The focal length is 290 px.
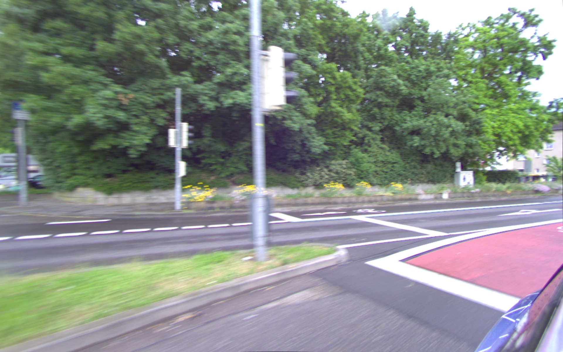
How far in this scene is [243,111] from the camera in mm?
14402

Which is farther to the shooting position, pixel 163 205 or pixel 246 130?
pixel 246 130

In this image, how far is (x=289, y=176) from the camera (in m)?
16.3

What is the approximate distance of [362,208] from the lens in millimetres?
12500

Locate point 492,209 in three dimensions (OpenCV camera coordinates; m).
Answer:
(8.96, 1.49, 12.13)

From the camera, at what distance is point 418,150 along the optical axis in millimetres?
21257

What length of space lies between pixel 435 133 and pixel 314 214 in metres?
12.9

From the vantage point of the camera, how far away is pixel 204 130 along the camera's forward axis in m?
12.6

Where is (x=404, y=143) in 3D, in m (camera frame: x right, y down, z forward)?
(9.28, -2.09, 21.29)

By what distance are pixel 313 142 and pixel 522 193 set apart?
51.9 feet

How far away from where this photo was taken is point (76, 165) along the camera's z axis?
11976 millimetres

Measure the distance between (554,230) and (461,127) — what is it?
45.4 feet

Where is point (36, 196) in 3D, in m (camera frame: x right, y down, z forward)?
(-12.58, 1.20, 15.19)

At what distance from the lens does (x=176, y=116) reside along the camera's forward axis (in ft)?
42.7

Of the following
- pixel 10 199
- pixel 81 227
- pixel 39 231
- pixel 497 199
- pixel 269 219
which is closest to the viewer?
pixel 39 231

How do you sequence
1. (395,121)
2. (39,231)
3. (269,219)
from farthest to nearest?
(395,121) → (269,219) → (39,231)

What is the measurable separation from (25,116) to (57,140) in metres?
1.27

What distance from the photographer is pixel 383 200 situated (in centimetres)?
1410

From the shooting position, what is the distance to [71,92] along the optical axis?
29.0 feet

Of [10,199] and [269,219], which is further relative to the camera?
[10,199]

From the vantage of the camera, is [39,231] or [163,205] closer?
[39,231]

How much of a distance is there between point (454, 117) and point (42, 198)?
81.7 ft

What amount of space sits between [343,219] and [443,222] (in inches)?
118
